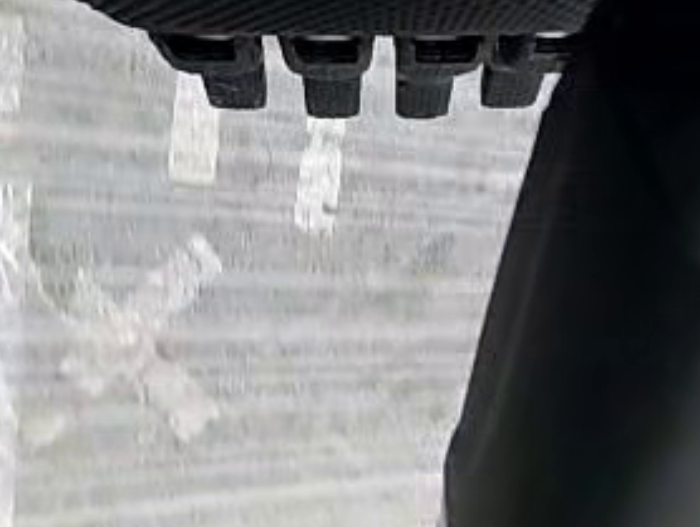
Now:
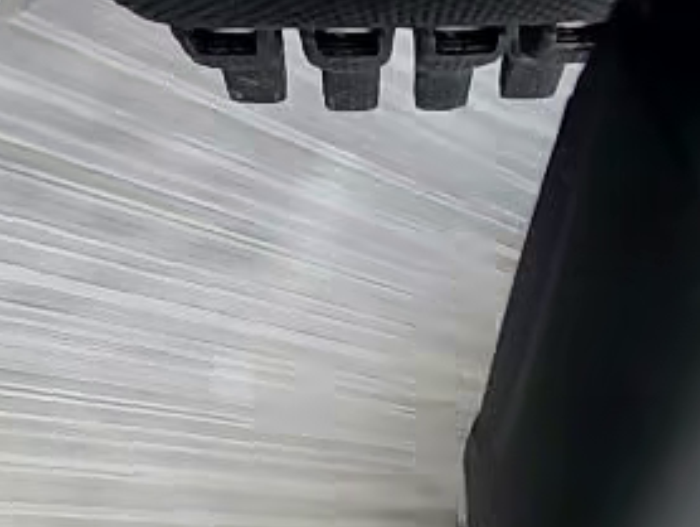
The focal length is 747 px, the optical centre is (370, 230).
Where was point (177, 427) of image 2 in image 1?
out of view
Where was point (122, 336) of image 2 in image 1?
hidden
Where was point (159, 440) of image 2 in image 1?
out of view
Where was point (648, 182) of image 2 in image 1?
on the gripper
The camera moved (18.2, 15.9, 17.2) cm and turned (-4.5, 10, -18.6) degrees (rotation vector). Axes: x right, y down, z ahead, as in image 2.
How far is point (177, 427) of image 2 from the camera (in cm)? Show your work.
In image 1: out of view, so can't triangulate
Depth by eye ~ 77.1 cm
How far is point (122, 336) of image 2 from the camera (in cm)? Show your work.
In image 1: hidden, so can't triangulate
Depth by eye ~ 70.3 cm
